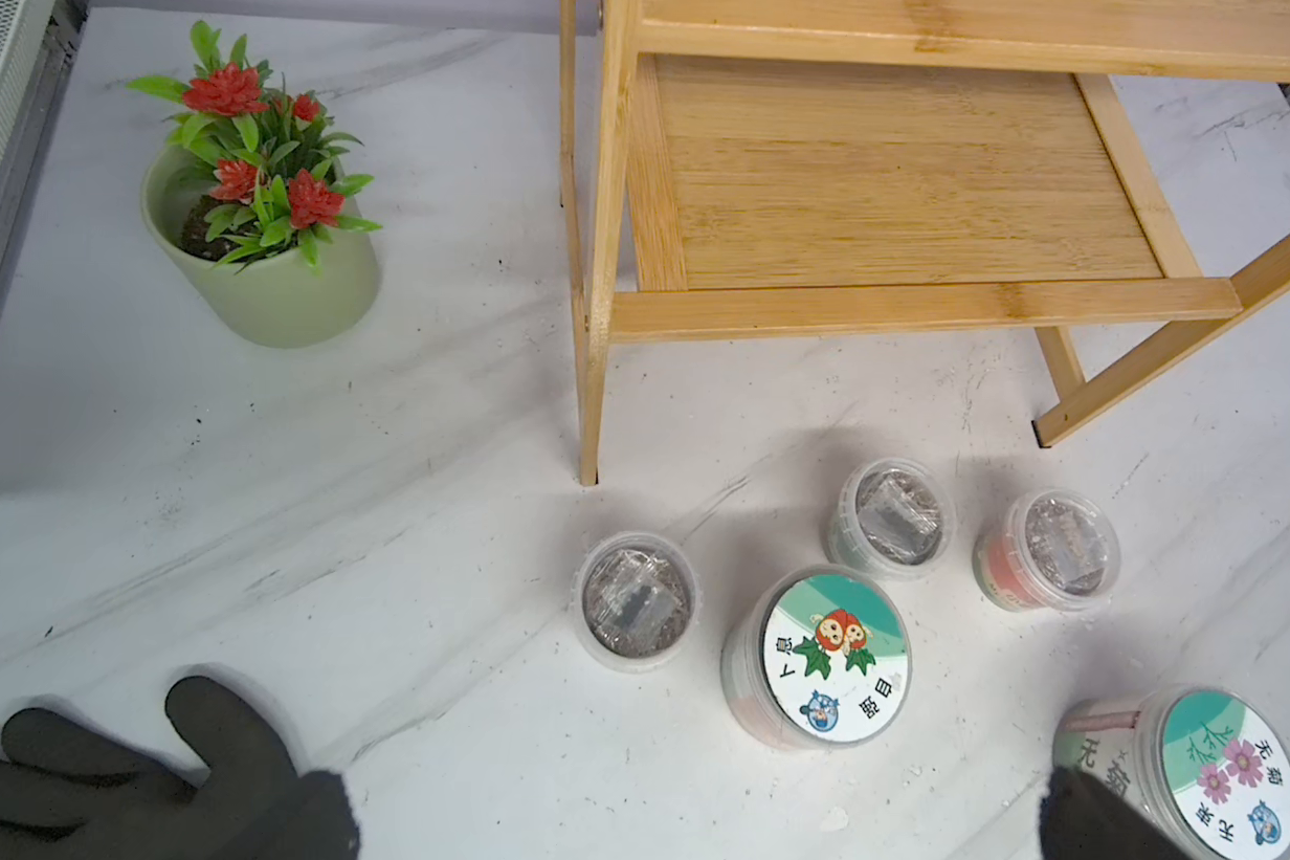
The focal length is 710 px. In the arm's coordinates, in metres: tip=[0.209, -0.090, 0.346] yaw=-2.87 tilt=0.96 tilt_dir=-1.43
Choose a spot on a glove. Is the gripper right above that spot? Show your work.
Glove: at (89, 803)
Where the gripper would land: (598, 806)
Error right in the image ≈ -0.237 m
Error up in the image ≈ 0.002 m
Image right, in the arm's axes = (cos(yaw), sin(yaw)) = (cos(-2.87), sin(-2.87)) = (-0.963, -0.268)
Image up, in the arm's axes = (-sin(yaw), cos(yaw)) = (0.268, -0.963)
Move = error right × image right + error up × image up = -0.237 × (-0.963, -0.268) + 0.002 × (0.268, -0.963) = (0.229, 0.062) m
Target = tip + move = (0.209, -0.090) + (0.229, 0.062) = (0.438, -0.028) m
Distance to move = √(0.229² + 0.062²) = 0.237 m
Lined up (within 0.02 m)? 0.237 ≥ 0.02, so no
